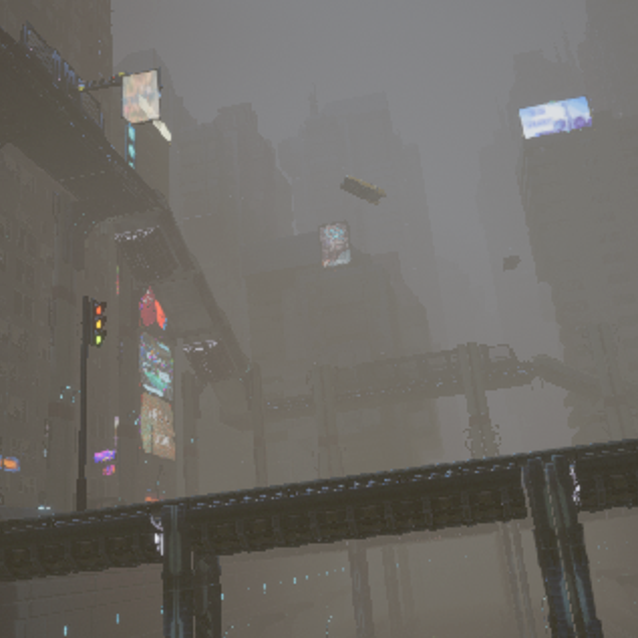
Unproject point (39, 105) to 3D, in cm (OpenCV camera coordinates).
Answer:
(-1710, -1301, 4249)

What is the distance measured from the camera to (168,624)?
2277 centimetres

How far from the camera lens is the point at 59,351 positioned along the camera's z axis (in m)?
48.7

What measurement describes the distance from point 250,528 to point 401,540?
3552cm

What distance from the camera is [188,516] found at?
23.3m

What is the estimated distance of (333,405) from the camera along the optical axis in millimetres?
70702

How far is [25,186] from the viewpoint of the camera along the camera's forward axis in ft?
199

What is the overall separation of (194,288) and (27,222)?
16.3 metres

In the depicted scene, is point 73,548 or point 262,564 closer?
point 73,548

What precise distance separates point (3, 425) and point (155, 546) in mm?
33517

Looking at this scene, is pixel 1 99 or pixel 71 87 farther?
pixel 71 87

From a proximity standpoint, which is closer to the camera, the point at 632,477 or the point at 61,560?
the point at 632,477

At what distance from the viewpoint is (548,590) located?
2159 centimetres

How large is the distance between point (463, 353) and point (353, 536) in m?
48.9

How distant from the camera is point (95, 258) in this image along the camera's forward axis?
219ft

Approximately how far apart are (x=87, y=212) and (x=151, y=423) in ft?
93.2

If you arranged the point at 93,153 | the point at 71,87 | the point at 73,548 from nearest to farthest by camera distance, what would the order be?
the point at 73,548 < the point at 71,87 < the point at 93,153

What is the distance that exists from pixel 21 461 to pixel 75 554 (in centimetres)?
3216

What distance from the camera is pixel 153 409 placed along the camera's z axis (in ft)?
242

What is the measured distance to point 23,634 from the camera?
33705 mm

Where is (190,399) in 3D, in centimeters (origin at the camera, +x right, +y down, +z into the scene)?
(-1338, 885, 6944)

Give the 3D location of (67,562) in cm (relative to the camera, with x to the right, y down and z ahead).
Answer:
(-922, 914, 2426)

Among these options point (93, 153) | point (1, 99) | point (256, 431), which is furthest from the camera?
point (256, 431)
